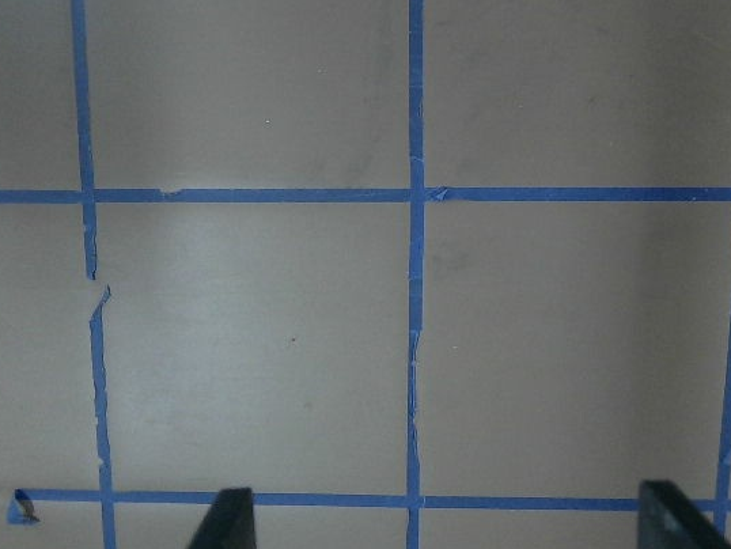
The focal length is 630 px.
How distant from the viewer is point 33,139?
0.48 metres

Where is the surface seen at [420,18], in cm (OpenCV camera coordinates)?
(3.9, -18.2, 44.5)

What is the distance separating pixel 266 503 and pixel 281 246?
20.7 centimetres

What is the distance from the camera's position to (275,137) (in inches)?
18.37

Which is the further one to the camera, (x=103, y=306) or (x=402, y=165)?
(x=103, y=306)

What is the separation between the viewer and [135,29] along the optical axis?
18.21 inches

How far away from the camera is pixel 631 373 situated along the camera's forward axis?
1.547 ft

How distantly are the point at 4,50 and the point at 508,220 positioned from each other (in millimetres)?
390

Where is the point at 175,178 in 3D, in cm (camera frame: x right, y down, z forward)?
(-14.1, -7.1, 47.7)

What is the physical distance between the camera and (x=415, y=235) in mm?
469

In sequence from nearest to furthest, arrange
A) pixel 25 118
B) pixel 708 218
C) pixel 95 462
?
pixel 708 218 → pixel 25 118 → pixel 95 462

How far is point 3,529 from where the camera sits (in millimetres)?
533

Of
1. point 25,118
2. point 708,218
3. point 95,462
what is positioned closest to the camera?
point 708,218

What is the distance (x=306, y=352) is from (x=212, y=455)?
0.375ft

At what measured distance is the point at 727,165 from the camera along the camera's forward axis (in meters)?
0.44

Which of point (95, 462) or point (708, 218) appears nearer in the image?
point (708, 218)

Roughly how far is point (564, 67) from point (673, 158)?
0.10 meters

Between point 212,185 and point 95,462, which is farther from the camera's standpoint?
point 95,462

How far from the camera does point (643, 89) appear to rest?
0.44 m

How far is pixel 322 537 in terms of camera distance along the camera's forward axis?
1.679ft

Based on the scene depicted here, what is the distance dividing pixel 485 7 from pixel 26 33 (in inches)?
13.10

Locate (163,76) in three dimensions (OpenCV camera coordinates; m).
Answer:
(-0.146, -0.144, 0.466)

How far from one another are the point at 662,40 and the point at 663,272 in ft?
0.54
